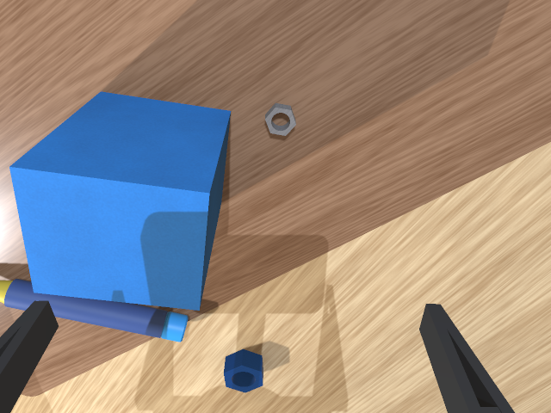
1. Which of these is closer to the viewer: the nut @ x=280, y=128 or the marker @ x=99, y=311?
The nut
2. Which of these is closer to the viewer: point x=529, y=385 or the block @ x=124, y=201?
The block @ x=124, y=201
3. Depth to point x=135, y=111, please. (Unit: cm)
Approximately 18.1 cm
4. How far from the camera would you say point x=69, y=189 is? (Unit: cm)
Approximately 13.2 cm
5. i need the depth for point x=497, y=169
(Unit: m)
Approximately 0.218 m
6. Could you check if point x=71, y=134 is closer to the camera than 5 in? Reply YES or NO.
NO
